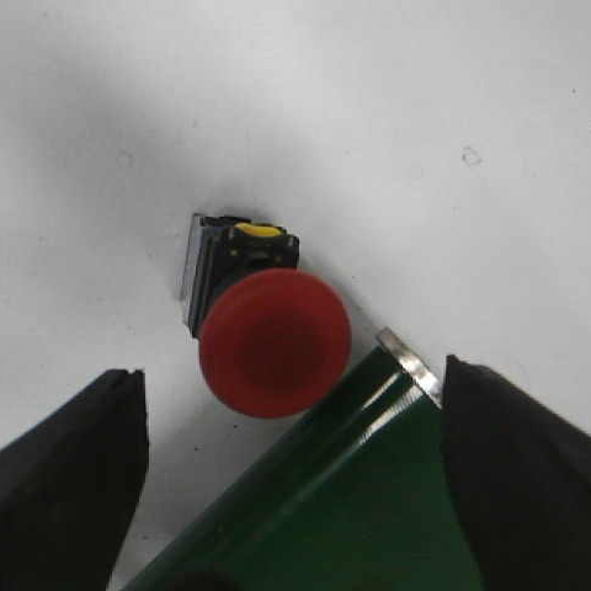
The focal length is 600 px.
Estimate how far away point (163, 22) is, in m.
0.189
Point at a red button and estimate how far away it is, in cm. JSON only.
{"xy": [275, 335], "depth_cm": 14.6}
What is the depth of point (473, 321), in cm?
25.5
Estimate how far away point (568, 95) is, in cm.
23.6
